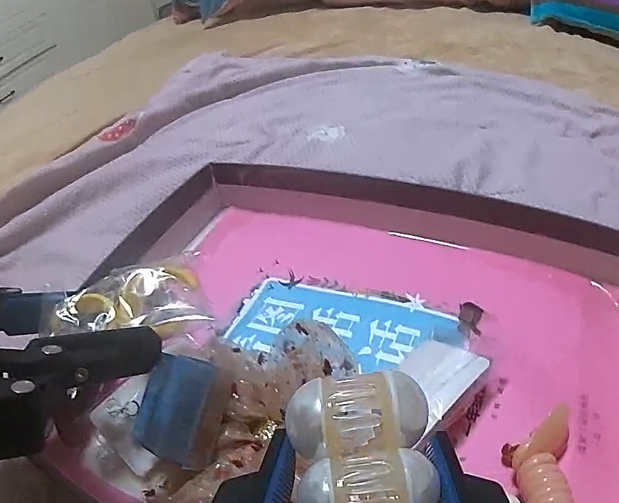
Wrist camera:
### closest to cam between the spot at (239, 359) and the spot at (386, 247)?
I'd say the spot at (239, 359).

### Depth of the spot at (204, 7) from the viewer? A rough figure will do.
Approximately 1139 mm.

### is the spot at (103, 219) nearer to camera compared to the spot at (144, 344)
Yes or no?
No.

### Can you tell how far the spot at (46, 263) is from the camera? A rough figure will do.
The depth is 313 mm.

### Please determine how far apart the spot at (46, 263) and the spot at (575, 200) are. A rough figure will do.
Somewhere around 413 mm.

### Find the depth of the spot at (575, 200). A rough figure will do.
Its depth is about 281 mm.

